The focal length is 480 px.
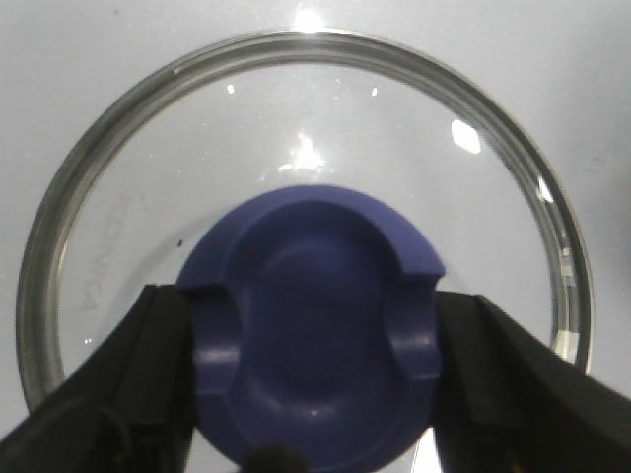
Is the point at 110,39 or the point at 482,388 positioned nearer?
the point at 482,388

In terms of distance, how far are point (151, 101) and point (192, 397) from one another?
4.27 inches

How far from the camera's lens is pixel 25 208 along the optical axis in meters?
0.208

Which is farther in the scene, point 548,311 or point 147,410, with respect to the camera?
point 548,311

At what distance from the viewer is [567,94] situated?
22.8cm

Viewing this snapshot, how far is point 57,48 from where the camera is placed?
0.220 m

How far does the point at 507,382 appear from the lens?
8.6 centimetres

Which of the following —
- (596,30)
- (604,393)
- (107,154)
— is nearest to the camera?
(604,393)

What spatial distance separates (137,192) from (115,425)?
151 millimetres

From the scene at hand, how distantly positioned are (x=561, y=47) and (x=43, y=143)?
241 millimetres

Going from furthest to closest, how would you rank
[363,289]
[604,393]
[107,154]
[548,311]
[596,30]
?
1. [596,30]
2. [548,311]
3. [107,154]
4. [363,289]
5. [604,393]

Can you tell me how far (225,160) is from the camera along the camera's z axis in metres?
0.216

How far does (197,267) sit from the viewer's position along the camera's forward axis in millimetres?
91

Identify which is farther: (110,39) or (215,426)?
(110,39)

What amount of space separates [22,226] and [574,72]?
10.16 inches

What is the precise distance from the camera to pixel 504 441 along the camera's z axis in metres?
0.079

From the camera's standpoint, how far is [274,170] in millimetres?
216

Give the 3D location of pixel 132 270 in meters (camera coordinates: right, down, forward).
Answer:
(-0.078, 0.024, 0.207)

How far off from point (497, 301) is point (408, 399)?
0.455 ft

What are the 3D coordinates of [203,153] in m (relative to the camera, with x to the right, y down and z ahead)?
(-0.050, -0.027, 0.215)

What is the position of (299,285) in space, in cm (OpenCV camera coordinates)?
(-0.3, 1.4, 9.7)

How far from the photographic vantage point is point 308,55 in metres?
0.178

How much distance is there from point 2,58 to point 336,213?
204mm
